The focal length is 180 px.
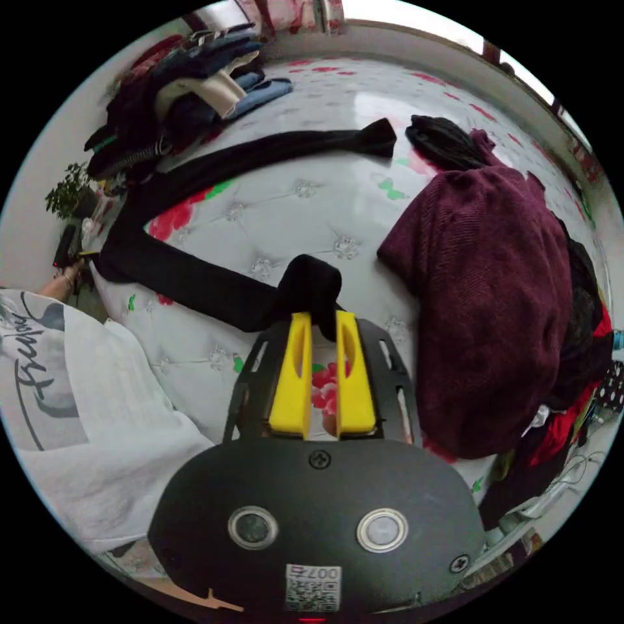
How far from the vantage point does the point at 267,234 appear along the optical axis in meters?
0.278

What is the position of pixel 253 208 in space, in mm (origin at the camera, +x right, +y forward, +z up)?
(-112, 289, 201)

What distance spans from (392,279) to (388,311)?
0.047 meters

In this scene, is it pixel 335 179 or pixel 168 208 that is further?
pixel 168 208

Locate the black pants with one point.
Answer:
(195,279)

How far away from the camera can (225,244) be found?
288 millimetres

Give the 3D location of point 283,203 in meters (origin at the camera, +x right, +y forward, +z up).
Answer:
(-0.054, 0.281, 0.202)

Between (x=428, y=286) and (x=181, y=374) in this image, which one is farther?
(x=181, y=374)

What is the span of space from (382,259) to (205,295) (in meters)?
0.286

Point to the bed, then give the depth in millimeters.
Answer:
(364, 214), 260 millimeters

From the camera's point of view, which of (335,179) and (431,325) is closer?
(431,325)

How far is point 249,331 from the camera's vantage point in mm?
262

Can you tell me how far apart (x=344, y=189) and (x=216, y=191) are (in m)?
0.278

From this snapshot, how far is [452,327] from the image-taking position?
0.653 feet

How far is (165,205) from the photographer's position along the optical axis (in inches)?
12.95

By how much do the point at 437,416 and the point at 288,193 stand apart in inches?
16.99

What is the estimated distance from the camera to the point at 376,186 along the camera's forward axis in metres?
0.262

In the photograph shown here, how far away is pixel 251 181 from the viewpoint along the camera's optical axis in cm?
30.0

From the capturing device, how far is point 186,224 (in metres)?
0.312
